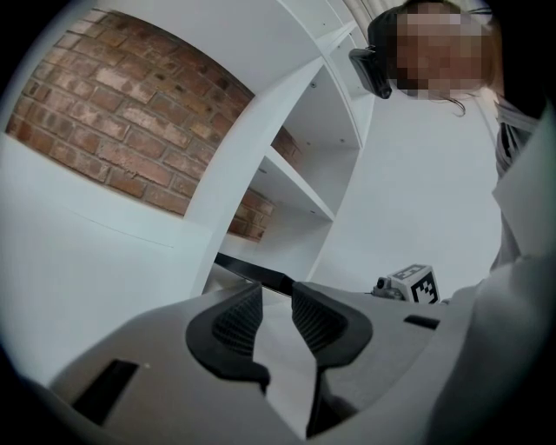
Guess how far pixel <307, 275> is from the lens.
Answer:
The camera is 0.320 m from pixel <307, 275>.
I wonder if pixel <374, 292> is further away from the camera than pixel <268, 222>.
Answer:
No.
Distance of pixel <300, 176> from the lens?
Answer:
0.194 m or so.
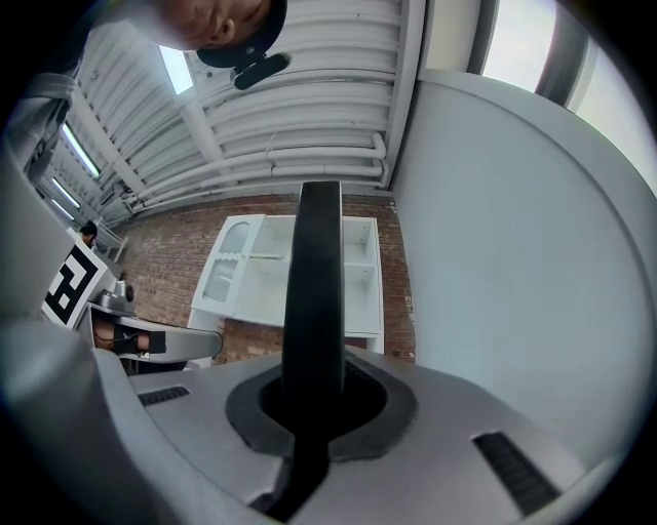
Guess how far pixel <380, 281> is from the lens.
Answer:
The camera is 0.737 m from pixel <380, 281>.
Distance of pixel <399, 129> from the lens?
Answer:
1.022 m or so.
